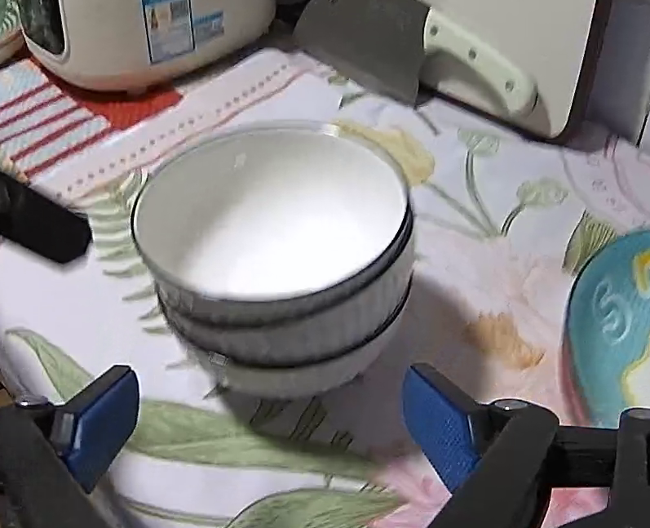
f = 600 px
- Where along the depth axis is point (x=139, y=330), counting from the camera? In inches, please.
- The camera is separated from point (x=139, y=330) by 12.9 inches.
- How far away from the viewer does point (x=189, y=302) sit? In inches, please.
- By my estimate, point (x=189, y=302) is 8.8 inches from the camera.
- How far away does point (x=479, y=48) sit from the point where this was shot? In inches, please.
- Seen from the camera, point (x=479, y=48) lies at a depth of 17.1 inches.
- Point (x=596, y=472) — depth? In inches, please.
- The picture puts point (x=596, y=472) at a depth of 3.5 inches.
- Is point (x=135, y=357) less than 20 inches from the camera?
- Yes.
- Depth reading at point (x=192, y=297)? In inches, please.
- The z-distance from the camera to point (x=192, y=297) is 8.7 inches.
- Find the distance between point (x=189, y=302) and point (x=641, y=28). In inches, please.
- Measured point to point, point (x=189, y=302) and point (x=641, y=28) are 15.7 inches apart.
